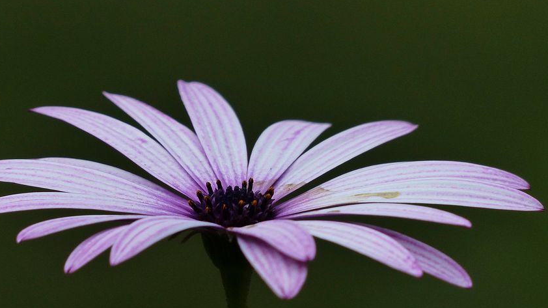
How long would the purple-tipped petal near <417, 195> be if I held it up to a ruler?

Around 1.1 inches long.

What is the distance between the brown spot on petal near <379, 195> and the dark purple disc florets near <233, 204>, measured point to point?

That's roughly 0.7 inches.

